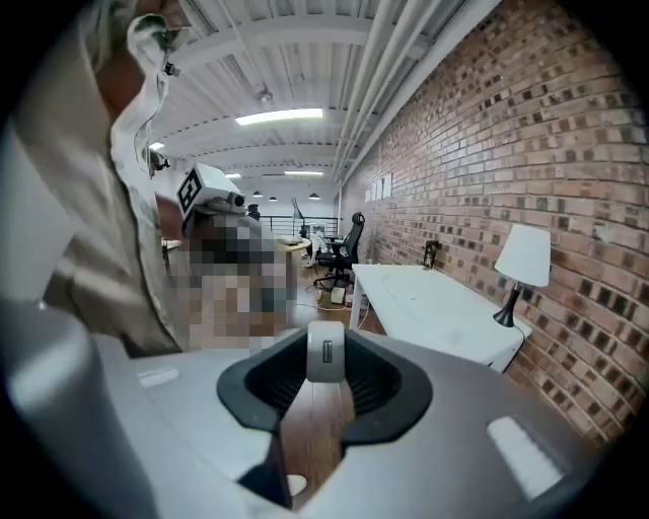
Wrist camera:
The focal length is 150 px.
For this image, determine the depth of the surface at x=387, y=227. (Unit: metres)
1.73 metres.
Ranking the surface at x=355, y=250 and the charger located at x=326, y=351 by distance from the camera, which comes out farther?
The surface at x=355, y=250.
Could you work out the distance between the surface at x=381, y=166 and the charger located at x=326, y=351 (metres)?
2.33 metres.
